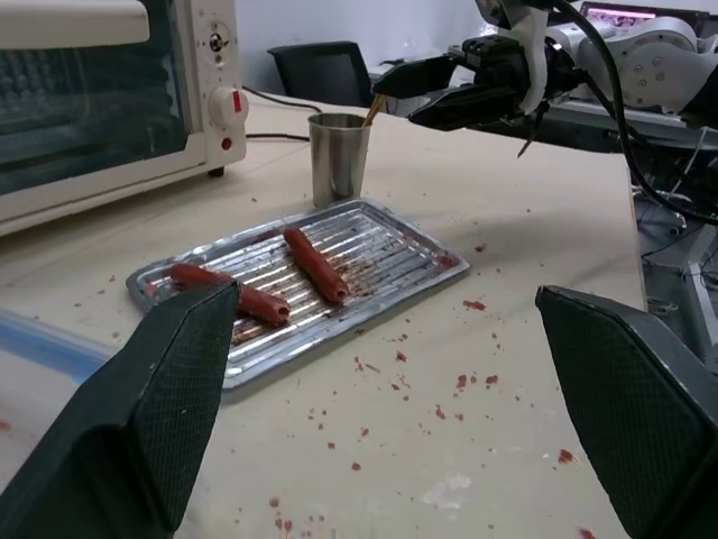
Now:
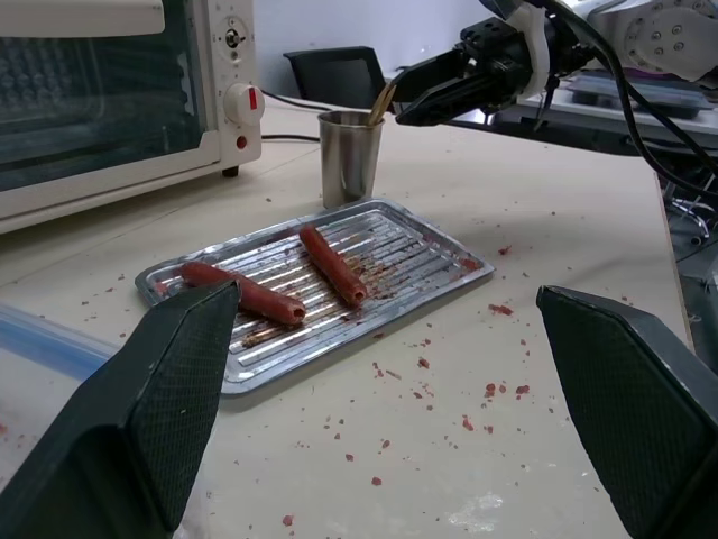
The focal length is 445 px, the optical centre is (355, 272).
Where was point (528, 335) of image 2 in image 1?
[500, 328]
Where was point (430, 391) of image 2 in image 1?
[406, 383]
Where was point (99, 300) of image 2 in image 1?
[91, 302]
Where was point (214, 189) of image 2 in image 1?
[201, 189]
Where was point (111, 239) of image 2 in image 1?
[100, 241]
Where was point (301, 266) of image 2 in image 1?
[285, 266]
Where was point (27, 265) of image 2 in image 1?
[19, 268]
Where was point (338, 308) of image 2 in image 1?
[321, 305]
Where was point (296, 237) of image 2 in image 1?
[281, 237]
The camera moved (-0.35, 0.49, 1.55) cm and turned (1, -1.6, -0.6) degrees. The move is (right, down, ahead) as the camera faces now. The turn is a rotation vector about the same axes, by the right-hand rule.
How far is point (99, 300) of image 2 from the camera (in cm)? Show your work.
In image 1: (91, 302)
Lens distortion: small
Without the rotation = (91, 302) rotated by (-1, 1.6, 0.6) degrees = (107, 307)
Shift in x = 107 - 99 = 8 px, too small to triangulate
Depth by eye: about 27.3 cm
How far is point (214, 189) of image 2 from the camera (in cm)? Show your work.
In image 1: (201, 189)
Lens distortion: small
Without the rotation = (201, 189) rotated by (-1, 1.6, 0.6) degrees = (216, 196)
Shift in y = 196 - 189 = 7 px, too small to triangulate
Depth by eye: about 44.5 cm
